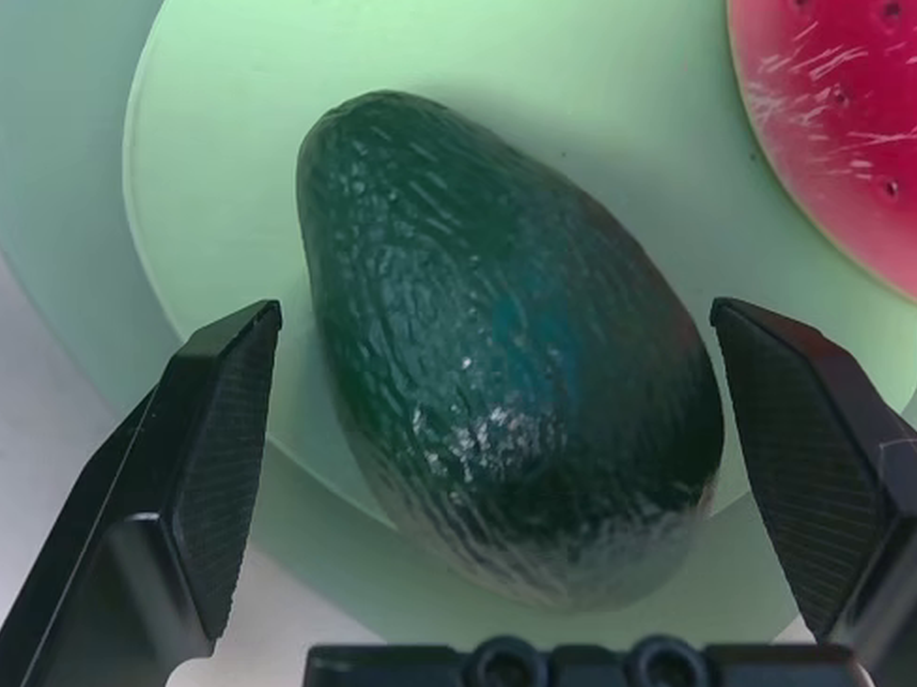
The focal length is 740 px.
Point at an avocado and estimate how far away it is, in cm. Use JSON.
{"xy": [528, 402], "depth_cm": 9.8}
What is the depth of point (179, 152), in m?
0.146
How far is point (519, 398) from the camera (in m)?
0.098
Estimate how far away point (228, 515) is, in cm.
9.8
